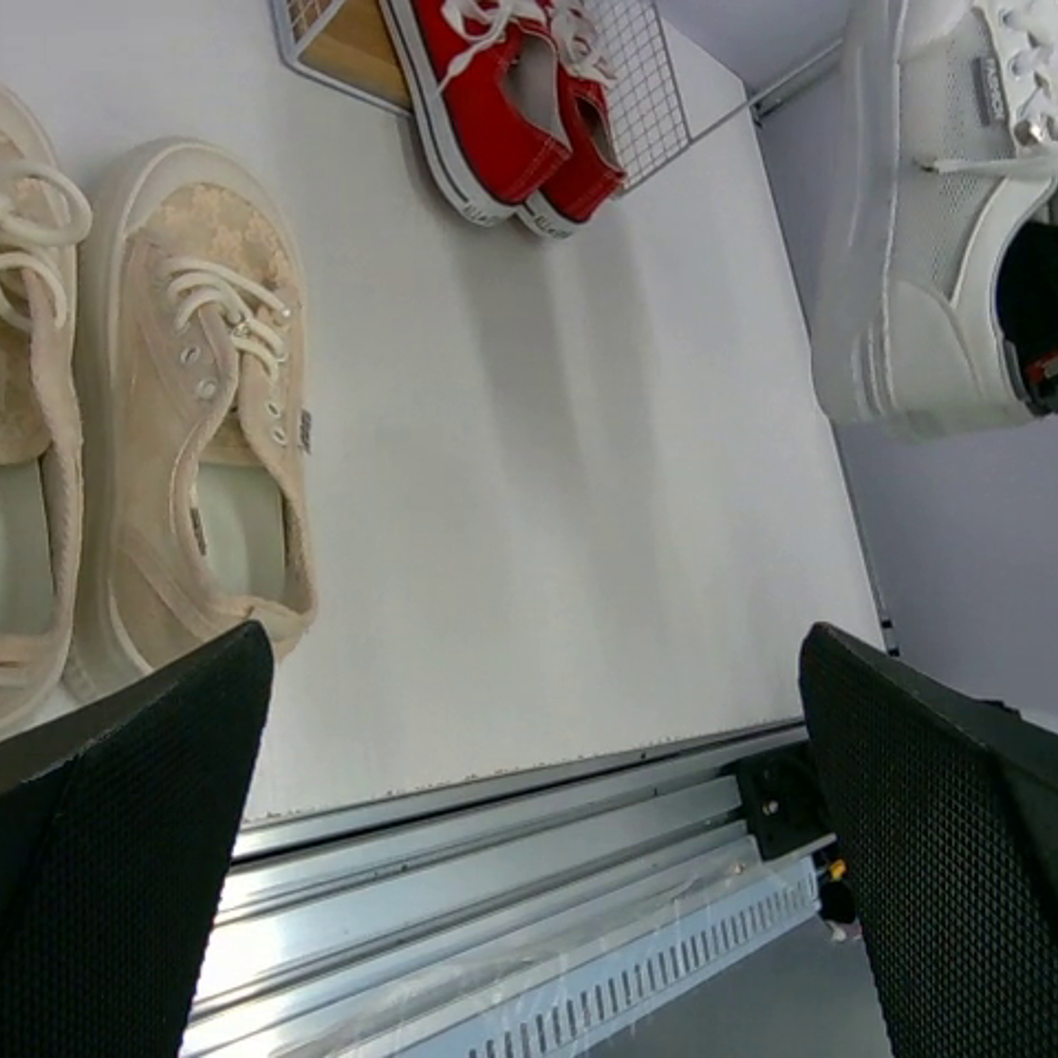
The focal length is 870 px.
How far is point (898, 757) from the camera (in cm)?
10.8
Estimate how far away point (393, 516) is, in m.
0.450
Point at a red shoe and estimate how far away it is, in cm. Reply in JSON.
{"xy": [479, 60], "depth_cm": 50.6}
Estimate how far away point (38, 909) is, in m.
0.080
